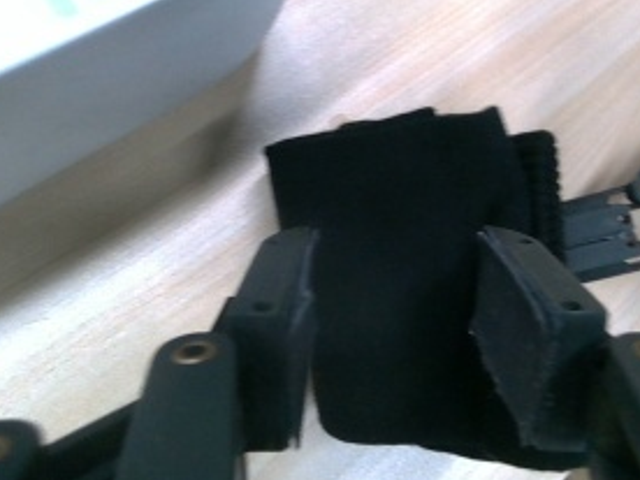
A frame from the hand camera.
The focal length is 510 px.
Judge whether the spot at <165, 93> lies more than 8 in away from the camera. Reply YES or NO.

NO

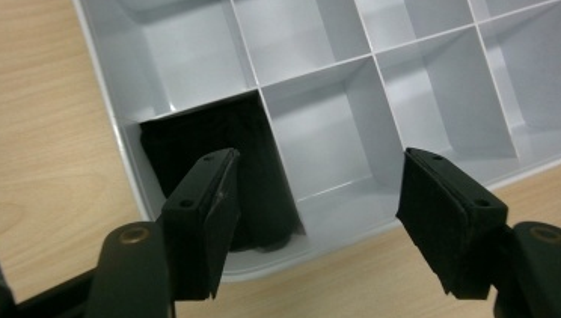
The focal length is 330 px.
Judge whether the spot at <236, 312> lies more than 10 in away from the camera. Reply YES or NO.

NO

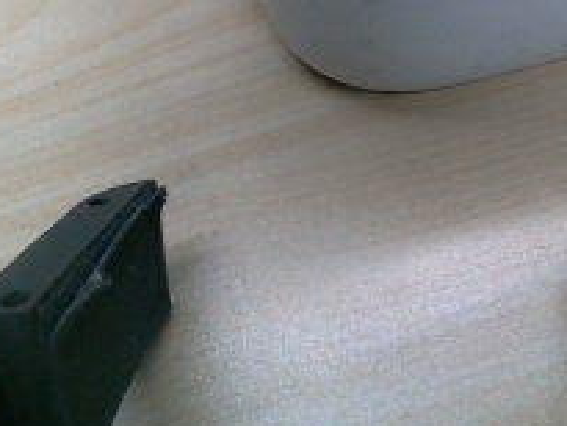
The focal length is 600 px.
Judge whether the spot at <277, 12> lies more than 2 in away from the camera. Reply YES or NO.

YES

